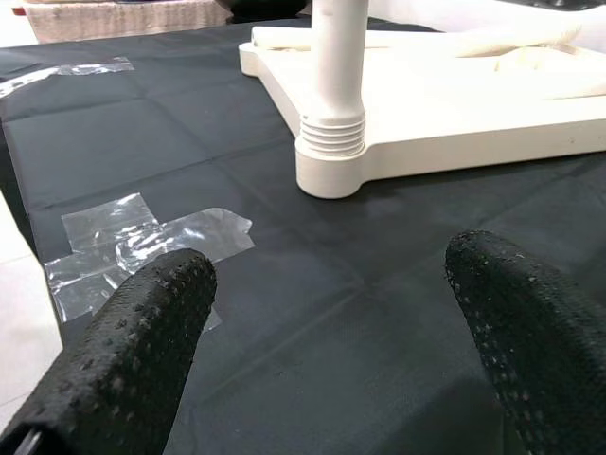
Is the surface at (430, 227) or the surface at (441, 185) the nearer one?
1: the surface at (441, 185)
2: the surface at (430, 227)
2: the surface at (430, 227)
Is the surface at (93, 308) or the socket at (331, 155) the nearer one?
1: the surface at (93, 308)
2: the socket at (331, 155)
1: the surface at (93, 308)
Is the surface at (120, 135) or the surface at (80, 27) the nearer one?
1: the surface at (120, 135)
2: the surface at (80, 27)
1: the surface at (120, 135)
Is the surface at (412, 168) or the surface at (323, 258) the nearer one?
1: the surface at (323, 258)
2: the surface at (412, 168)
1: the surface at (323, 258)
